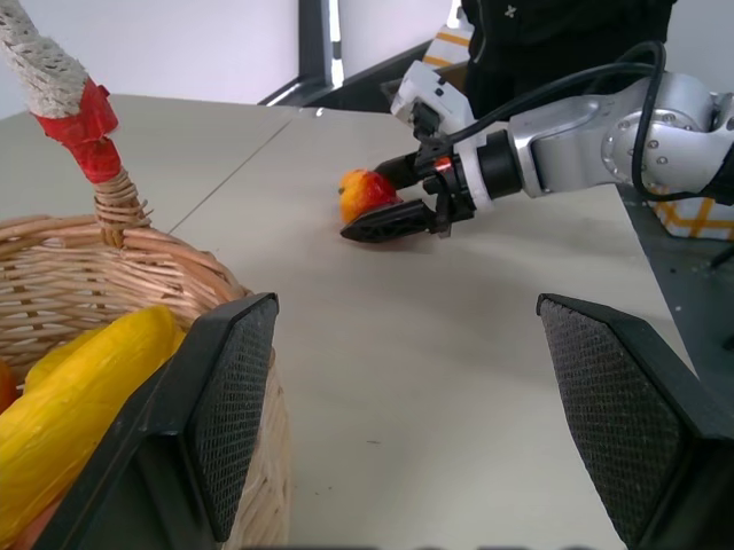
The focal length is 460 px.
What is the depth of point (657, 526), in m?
0.064
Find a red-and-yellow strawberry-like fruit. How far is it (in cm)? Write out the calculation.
Position in the image: (365, 191)
Opposite edges: (340, 201), (388, 181)
Size in the image = √((388 - 340)² + (201 - 181)²) = 52 px
Physical size ≈ 4.1 cm
Depth = focal length · physical size / size in the image = 460 · 4.1 / 52 = 36.3 cm
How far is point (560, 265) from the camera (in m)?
0.337
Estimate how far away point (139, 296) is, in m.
0.211
